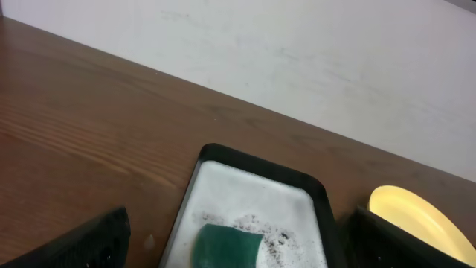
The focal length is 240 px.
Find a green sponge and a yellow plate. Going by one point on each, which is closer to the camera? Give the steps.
Green sponge: at (227, 246), depth ≈ 24.0 cm
Yellow plate: at (396, 204), depth ≈ 40.7 cm
Comparison: 24.0 < 40.7
Closer to the camera: green sponge
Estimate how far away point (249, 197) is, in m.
0.328
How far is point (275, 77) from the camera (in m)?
0.565
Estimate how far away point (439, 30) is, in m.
0.513
